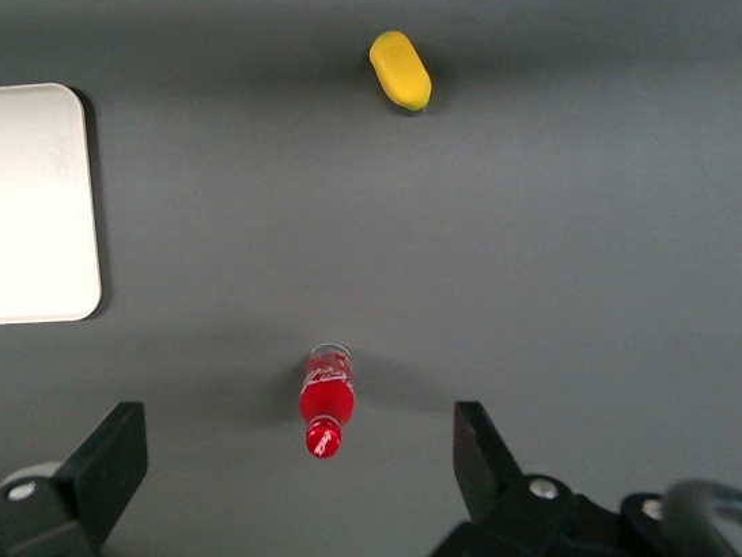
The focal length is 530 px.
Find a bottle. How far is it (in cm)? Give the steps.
Location: (328, 387)
Endpoints: (299, 401), (354, 401)
Apparent size = 354 - 299 = 55 px
True size: about 5.0 cm
Distance = focal length * true size / apparent size = 530 * 5.0 / 55 = 48.2 cm
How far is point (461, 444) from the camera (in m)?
0.137
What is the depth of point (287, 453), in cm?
60.7
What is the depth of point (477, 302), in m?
0.586
